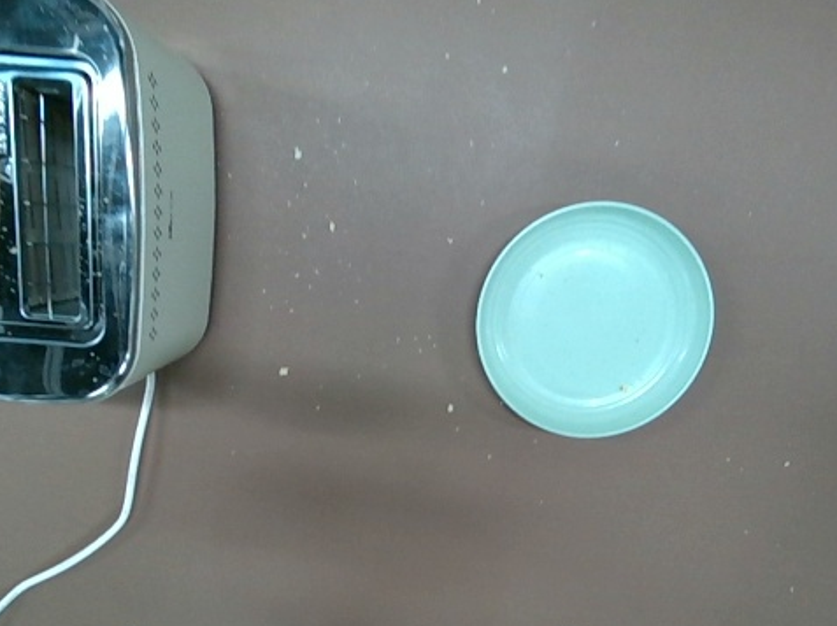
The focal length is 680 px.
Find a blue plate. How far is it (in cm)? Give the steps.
Location: (593, 325)
Endpoints: (478, 320), (713, 320)
Apparent size = 713 - 478 = 235 px
Actual size ~ 19.6 cm
Distance from the camera = focal length * actual size / apparent size = 680 * 19.6 / 235 = 56.7 cm
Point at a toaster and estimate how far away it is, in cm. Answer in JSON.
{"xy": [95, 298], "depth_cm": 41.2}
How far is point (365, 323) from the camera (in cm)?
59.1
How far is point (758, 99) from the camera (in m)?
0.54
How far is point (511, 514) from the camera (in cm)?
62.9
